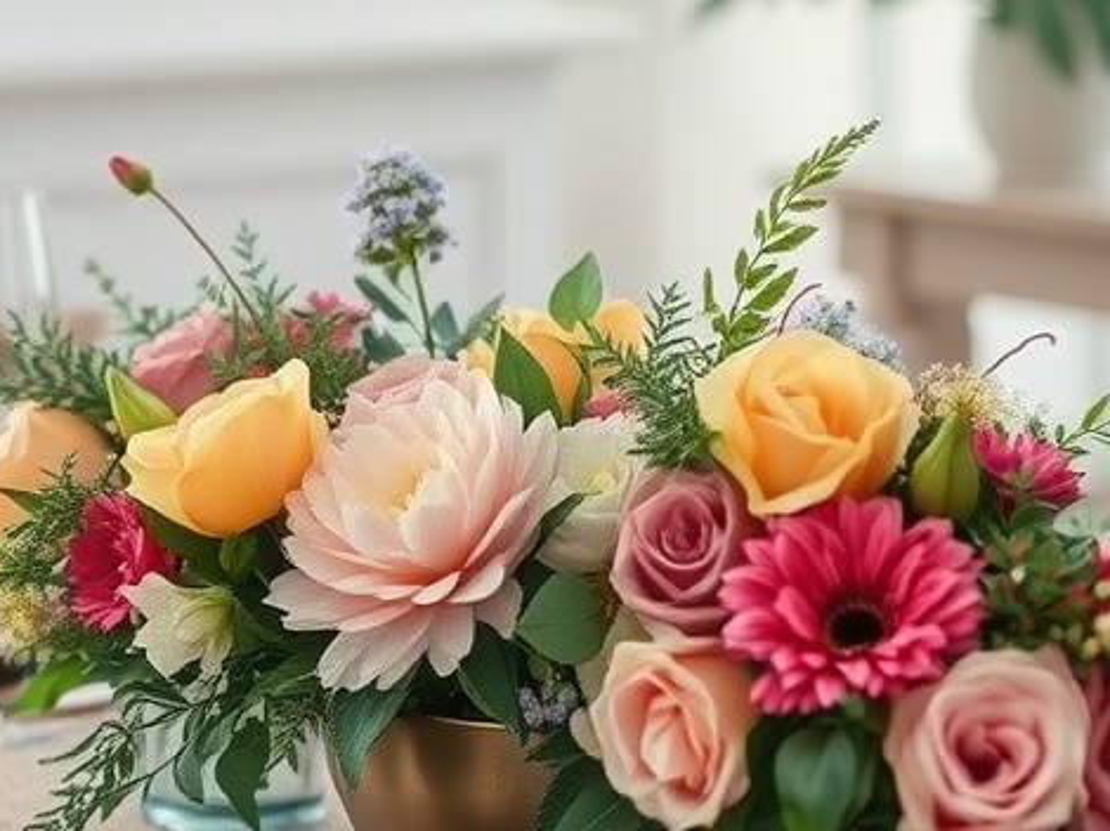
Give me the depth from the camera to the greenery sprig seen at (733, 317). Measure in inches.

70.6

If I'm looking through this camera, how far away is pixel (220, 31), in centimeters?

451.1

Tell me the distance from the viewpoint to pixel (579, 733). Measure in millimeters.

1719

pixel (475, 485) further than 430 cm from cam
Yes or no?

no

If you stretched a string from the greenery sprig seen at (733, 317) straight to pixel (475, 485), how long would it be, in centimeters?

11.5

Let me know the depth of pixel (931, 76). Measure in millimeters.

4907

